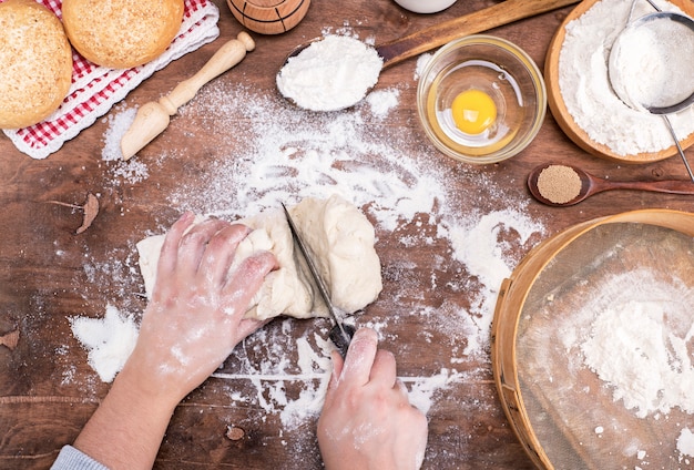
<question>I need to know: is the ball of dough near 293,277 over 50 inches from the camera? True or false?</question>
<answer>False</answer>
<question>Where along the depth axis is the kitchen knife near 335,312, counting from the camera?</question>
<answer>Looks like 84.0 centimetres.</answer>
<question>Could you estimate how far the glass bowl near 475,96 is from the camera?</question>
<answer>Depth: 86.0 centimetres.</answer>
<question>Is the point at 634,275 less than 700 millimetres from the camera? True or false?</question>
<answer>False</answer>
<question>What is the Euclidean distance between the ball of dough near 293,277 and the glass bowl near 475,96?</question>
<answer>About 23.6 centimetres.</answer>
